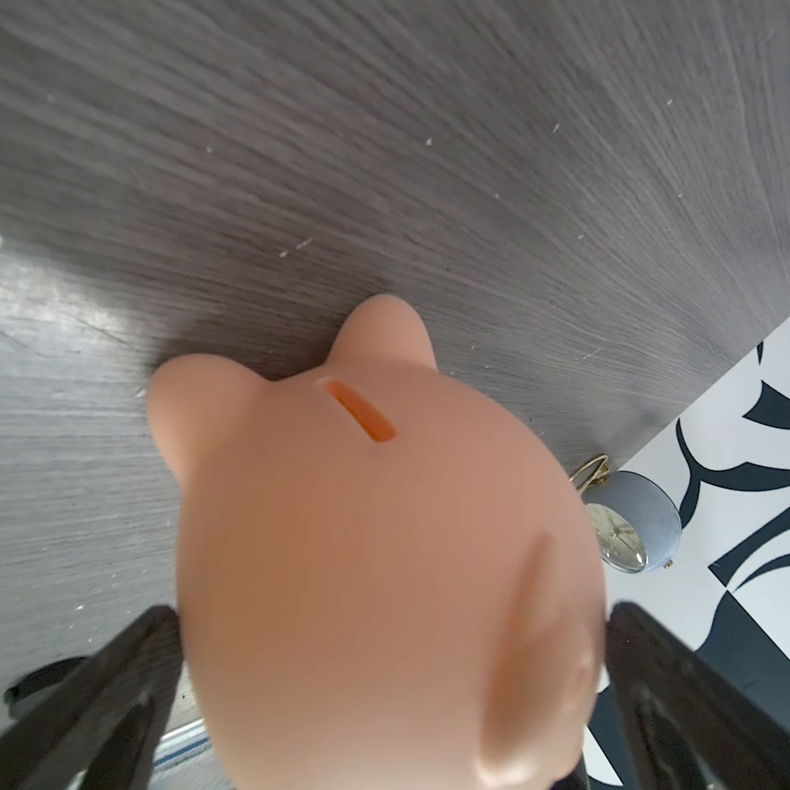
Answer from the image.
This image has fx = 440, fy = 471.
### From the wrist camera view, how far is the peach-pink piggy bank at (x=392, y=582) from the fingertips, in inches?
1.0 in

